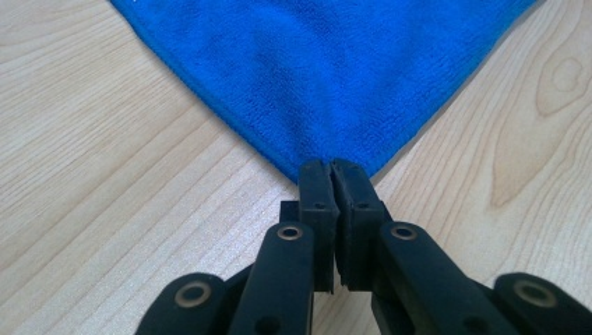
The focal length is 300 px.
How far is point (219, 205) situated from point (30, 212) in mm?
76

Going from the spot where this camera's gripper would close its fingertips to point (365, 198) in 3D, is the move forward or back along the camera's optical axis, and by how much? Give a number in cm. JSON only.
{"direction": "back", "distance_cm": 3.5}

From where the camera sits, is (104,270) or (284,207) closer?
(284,207)

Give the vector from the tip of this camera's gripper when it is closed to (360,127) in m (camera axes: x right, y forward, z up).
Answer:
(0.014, 0.002, 0.021)

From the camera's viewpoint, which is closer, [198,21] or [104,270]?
[104,270]

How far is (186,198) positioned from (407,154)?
0.095 m

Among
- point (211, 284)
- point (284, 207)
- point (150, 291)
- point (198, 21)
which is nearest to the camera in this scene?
point (211, 284)

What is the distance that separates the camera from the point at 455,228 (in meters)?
0.121

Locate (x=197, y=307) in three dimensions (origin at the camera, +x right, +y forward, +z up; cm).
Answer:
(-1.7, 5.4, -2.5)

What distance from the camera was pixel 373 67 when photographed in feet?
0.433

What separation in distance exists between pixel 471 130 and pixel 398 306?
0.343ft

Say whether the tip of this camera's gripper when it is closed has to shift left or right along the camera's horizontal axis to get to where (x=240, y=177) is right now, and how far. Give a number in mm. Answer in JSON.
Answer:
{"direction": "left", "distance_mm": 34}

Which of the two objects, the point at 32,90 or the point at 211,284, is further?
the point at 32,90

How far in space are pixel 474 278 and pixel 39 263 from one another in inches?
6.46

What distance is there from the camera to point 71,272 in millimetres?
112

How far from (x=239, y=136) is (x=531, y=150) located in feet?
0.428

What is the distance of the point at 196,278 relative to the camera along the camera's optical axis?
0.061 meters

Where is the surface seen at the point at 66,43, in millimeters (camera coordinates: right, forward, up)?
(-118, 155, 64)

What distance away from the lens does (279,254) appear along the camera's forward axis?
0.211ft

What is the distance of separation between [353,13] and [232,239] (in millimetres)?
126

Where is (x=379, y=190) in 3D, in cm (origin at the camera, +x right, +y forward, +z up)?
(3.4, 12.4, -1.0)

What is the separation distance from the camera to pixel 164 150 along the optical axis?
13.3 cm

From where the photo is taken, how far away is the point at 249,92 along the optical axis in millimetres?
126

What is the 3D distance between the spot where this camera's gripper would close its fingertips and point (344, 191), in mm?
31

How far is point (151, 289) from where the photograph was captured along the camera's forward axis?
11.0 cm

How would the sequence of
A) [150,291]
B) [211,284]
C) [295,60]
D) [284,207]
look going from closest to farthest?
[211,284] < [284,207] < [150,291] < [295,60]

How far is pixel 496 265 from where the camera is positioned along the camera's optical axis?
0.379 feet
